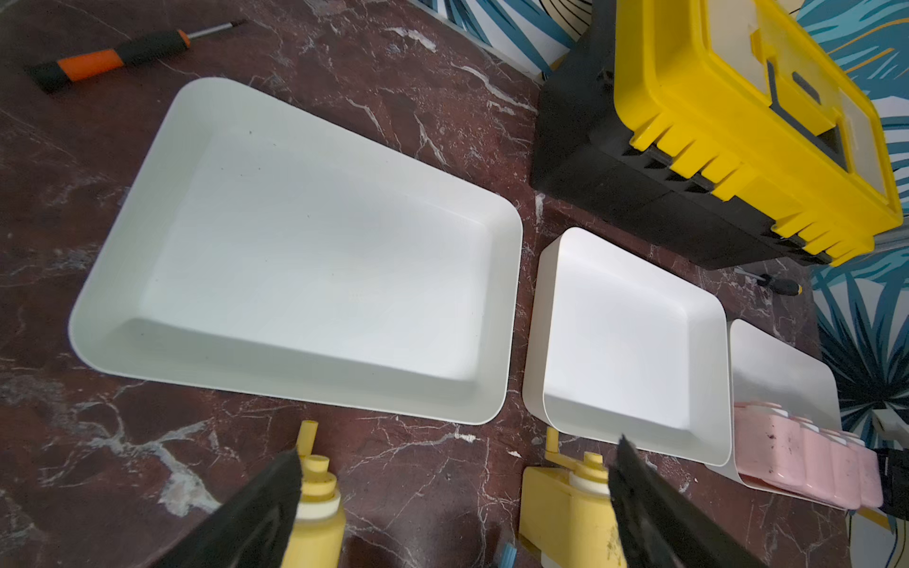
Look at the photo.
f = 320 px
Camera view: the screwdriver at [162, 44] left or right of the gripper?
left
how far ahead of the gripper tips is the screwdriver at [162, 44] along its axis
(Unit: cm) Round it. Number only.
22
